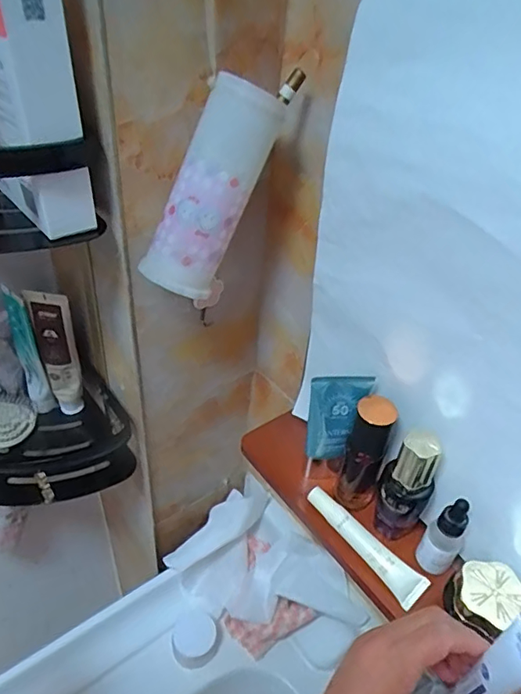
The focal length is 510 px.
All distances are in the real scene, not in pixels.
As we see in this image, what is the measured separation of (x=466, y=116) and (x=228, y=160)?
162 millimetres

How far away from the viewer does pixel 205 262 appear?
15.67 inches

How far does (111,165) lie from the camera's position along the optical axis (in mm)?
373

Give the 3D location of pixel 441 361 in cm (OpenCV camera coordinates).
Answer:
(13.1, 1.0, 36.6)

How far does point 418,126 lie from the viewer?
12.23 inches

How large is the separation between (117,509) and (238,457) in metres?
0.299

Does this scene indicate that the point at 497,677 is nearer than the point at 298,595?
Yes

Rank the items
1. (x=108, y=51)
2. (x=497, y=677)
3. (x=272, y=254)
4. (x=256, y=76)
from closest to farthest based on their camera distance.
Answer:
(x=497, y=677)
(x=108, y=51)
(x=256, y=76)
(x=272, y=254)

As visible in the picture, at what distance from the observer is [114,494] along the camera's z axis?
0.864 meters

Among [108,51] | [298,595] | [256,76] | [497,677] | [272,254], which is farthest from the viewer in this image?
[298,595]

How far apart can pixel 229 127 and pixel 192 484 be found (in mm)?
478

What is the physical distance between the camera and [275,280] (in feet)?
1.746

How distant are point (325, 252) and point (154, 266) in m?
0.137

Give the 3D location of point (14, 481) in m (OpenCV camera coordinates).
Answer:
(-0.272, 0.149, 0.559)

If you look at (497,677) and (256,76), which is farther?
(256,76)

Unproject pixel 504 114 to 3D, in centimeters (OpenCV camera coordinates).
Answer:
(13.6, -13.0, 28.3)

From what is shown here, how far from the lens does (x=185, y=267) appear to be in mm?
393

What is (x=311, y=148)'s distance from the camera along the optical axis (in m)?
0.429

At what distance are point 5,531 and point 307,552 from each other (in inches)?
16.94

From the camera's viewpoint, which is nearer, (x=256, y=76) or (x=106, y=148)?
(x=106, y=148)

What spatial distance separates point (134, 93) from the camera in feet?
1.146

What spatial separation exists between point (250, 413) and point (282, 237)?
0.261 metres

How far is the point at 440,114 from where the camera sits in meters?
0.302
